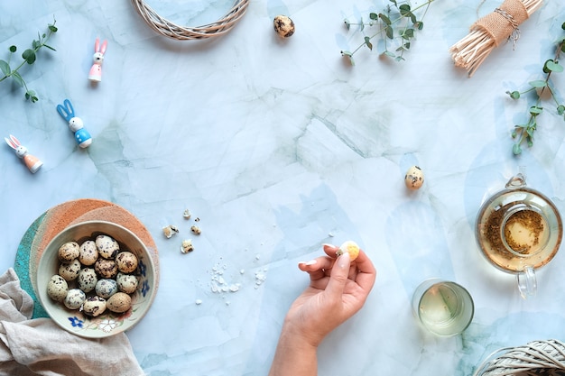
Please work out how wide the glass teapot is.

Close to 0.11 metres.

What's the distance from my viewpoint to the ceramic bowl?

Estimated at 1.20 metres.

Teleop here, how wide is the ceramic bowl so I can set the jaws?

0.16 metres, roughly.

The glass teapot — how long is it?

I'd put the glass teapot at 0.16 metres.

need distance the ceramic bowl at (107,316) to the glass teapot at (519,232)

About 0.56 metres apart.

